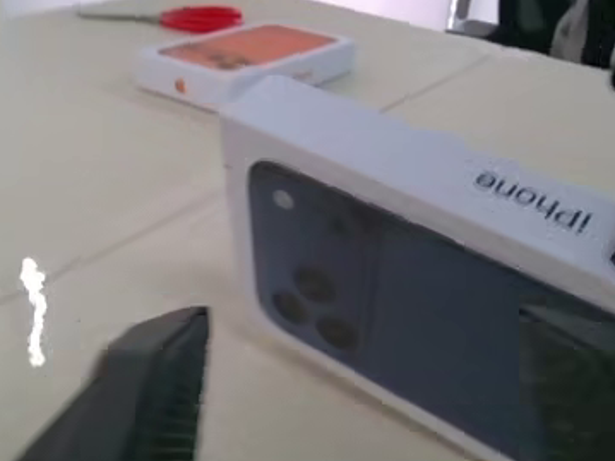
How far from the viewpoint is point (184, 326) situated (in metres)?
0.09

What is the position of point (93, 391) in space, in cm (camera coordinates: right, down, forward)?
(-2.4, 1.8, 7.3)

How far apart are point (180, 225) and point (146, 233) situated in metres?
0.02

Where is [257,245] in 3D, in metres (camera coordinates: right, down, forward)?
(-0.017, 0.005, 0.227)

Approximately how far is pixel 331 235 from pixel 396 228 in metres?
0.02

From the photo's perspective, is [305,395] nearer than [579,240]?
No

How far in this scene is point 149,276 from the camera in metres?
0.30

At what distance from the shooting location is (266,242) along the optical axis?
0.731 feet

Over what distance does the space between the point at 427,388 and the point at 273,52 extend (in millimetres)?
387

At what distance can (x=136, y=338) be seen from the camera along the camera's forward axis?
0.09 meters

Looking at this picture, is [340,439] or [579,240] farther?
[340,439]

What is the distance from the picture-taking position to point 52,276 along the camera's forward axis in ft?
0.96

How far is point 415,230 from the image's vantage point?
0.18 meters

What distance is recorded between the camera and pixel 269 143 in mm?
198

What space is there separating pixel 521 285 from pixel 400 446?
0.08 meters

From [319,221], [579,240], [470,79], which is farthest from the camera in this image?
[470,79]

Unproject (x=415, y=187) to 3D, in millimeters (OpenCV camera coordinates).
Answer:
(28, -11, 177)

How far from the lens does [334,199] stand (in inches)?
7.61

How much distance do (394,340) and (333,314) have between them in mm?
23

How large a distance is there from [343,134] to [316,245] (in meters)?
0.04

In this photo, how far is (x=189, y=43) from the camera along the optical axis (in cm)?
53.8

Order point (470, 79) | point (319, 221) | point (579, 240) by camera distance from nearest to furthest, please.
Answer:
1. point (579, 240)
2. point (319, 221)
3. point (470, 79)

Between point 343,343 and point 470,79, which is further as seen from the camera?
point 470,79
